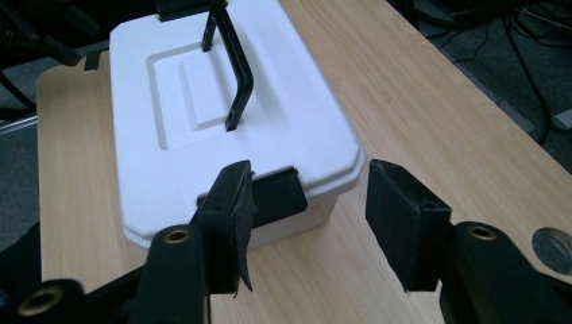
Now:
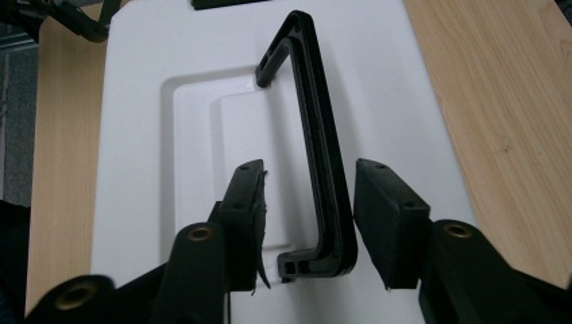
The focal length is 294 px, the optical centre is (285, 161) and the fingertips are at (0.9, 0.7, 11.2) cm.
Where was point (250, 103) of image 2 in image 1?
[200, 59]
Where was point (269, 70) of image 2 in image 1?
[208, 40]
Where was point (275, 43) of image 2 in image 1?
[208, 22]
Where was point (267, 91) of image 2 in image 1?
[209, 52]
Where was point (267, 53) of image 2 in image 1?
[205, 29]
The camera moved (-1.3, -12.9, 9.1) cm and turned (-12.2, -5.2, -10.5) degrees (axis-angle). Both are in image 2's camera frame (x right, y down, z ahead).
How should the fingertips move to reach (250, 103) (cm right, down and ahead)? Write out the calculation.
In image 1: (200, 59)
Lens distortion: small
With the camera's turn undone = (200, 59) rotated by (12.2, 5.2, 10.5) degrees = (248, -28)
Parallax in y = -28 - 103 = -131 px
Pixels from centre = -28 - 161 = -189 px
Depth = (focal length · move down - pixels from centre · move ahead) / parallax = (294 · (-12.9) - (-189) · 9.1) / (-131) = (-3792.6 - (-1719.9)) / (-131) = -2072.7 / (-131) = 15.8 cm
Right of the camera = (x - centre x) · depth / focal length = (250 - 285) · 15.8 / 294 = -1.9 cm
Down from the camera = (y - centre y) · depth / focal length = (103 - 161) · 15.8 / 294 = -3.1 cm
Offset = (right, down, depth) - fingertips = (-1.9, -3.1, 15.8) - (0.9, 0.7, 11.2) = (-2.8, -3.8, 4.6) cm
Would the fingertips close on that exact spot? no
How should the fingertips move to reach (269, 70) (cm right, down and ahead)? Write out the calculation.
In image 1: (208, 40)
Lens distortion: small
With the camera's turn undone = (208, 40) rotated by (12.2, 5.2, 10.5) degrees = (260, -50)
Parallax in y = -50 - 70 = -120 px
Pixels from centre = -50 - 161 = -211 px
Depth = (focal length · move down - pixels from centre · move ahead) / parallax = (294 · (-12.9) - (-211) · 9.1) / (-120) = (-3792.6 - (-1920.1)) / (-120) = -1872.5 / (-120) = 15.6 cm
Right of the camera = (x - centre x) · depth / focal length = (269 - 285) · 15.6 / 294 = -0.8 cm
Down from the camera = (y - centre y) · depth / focal length = (70 - 161) · 15.6 / 294 = -4.8 cm
Offset = (right, down, depth) - fingertips = (-0.8, -4.8, 15.6) - (0.9, 0.7, 11.2) = (-1.7, -5.5, 4.4) cm
Would the fingertips close on that exact spot? no
